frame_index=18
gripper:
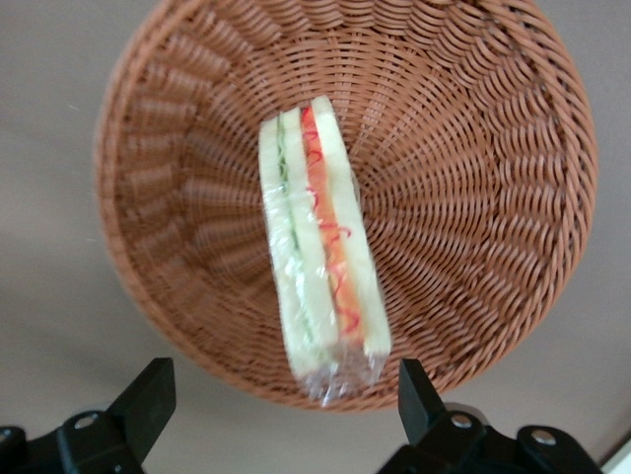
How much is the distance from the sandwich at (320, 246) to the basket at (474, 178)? That's roughly 13.8 cm.
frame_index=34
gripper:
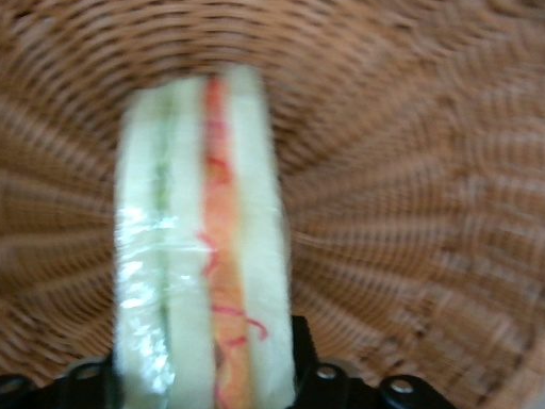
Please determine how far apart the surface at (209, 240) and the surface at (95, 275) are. About 10.6 cm apart.
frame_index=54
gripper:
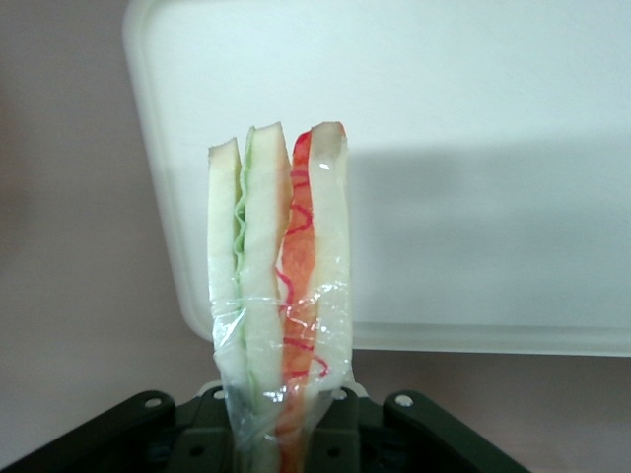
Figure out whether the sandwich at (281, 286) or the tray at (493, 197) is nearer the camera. The sandwich, it seems.
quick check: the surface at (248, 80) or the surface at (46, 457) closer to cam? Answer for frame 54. Closer: the surface at (46, 457)
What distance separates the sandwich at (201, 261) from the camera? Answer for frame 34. That's 12.3 cm.
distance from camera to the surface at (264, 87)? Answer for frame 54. 25.8 cm from the camera.
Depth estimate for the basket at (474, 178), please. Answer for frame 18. Roughly 26.4 cm from the viewpoint.
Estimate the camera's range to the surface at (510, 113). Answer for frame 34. Maybe 15.7 cm.
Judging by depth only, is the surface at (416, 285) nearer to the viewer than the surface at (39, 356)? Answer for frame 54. Yes
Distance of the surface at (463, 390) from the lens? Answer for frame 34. About 18.9 cm from the camera.
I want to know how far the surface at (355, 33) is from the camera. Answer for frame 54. Depth: 23.9 cm.
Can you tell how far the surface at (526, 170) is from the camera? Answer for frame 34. The camera is 16.3 cm from the surface at (526, 170).
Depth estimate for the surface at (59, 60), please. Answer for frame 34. The surface at (59, 60) sits about 15.8 cm away.
